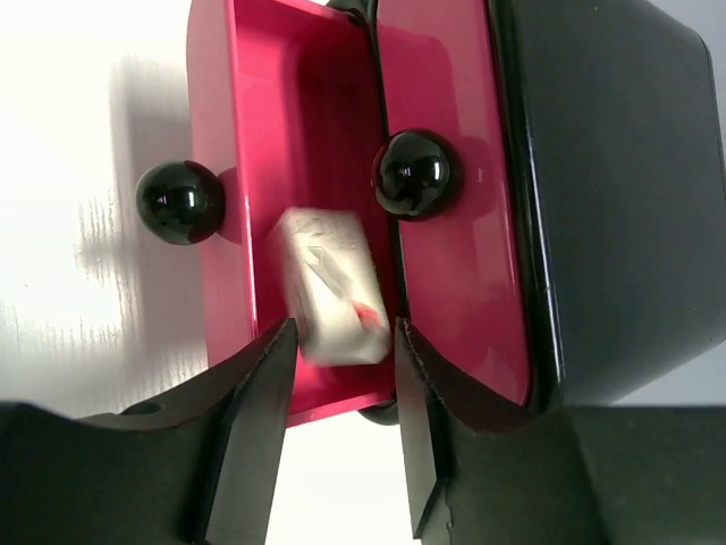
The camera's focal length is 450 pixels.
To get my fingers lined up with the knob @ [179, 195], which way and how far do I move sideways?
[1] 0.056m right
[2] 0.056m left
[2]

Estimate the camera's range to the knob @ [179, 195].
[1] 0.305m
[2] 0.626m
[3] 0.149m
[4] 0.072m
[3]

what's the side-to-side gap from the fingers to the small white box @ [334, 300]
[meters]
0.004m left

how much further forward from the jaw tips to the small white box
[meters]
0.010m

